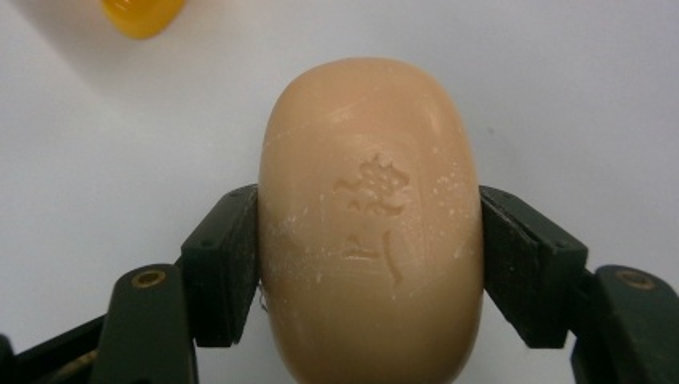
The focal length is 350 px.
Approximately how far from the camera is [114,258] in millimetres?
144

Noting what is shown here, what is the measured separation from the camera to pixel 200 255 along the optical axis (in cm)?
6.2

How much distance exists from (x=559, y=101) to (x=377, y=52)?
84mm

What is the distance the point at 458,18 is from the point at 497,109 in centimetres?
4.6

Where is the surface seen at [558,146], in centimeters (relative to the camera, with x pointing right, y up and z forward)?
(9.6, 2.0, 15.1)

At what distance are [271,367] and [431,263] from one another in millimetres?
102

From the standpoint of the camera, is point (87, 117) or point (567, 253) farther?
point (87, 117)

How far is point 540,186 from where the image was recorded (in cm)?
14.9

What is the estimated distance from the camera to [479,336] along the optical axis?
14.3 cm

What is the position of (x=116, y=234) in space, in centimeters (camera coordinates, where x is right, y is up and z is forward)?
(-9.4, -1.8, 14.6)

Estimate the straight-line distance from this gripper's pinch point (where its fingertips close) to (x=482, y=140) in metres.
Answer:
0.07

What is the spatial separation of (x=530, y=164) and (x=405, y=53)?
2.89 inches

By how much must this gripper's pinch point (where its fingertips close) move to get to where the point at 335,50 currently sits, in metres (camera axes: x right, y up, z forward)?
(-0.010, 0.070, 0.045)

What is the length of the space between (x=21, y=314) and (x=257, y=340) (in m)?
0.10

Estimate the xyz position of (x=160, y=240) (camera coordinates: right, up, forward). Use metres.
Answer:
(-0.075, -0.021, 0.145)

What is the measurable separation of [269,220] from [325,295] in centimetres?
2.0

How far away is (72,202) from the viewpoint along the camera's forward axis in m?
0.15

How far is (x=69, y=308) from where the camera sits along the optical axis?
141mm

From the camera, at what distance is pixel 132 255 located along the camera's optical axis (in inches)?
5.69

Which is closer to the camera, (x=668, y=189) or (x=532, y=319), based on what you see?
(x=532, y=319)

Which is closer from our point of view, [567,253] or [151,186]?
[567,253]

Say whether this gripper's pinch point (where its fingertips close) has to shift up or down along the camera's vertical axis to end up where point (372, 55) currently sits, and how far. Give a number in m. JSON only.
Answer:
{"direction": "up", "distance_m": 0.068}

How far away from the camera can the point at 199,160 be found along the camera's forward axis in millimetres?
150

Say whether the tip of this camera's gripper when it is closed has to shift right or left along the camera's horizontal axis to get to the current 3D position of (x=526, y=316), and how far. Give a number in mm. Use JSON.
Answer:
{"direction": "right", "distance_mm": 28}

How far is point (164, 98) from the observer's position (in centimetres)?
15.4
